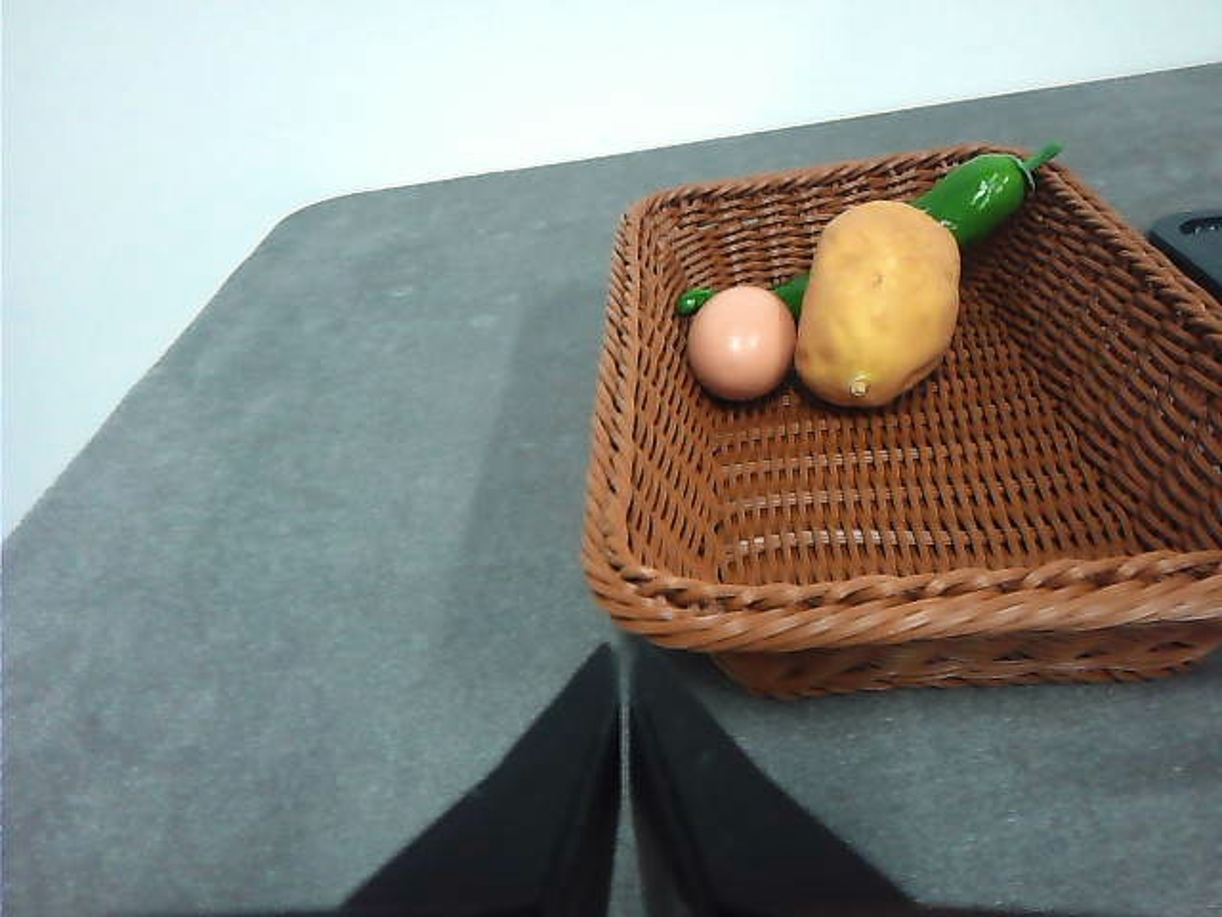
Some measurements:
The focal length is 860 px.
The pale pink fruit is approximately 42 millimeters in width.
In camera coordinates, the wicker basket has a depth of 191 millimeters.
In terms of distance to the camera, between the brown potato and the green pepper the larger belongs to the green pepper.
